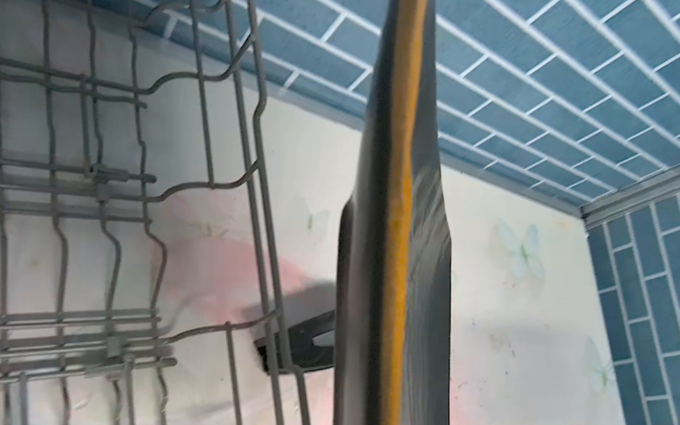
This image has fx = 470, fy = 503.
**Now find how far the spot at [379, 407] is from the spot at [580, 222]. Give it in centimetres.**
Around 83.6 centimetres

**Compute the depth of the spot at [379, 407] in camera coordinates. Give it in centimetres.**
Around 6.3 centimetres

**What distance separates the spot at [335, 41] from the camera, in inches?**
Around 18.9 inches

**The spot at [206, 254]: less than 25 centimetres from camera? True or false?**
False

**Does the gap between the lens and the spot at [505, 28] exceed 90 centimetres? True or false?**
False

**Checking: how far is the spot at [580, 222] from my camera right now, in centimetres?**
Around 79.3 centimetres

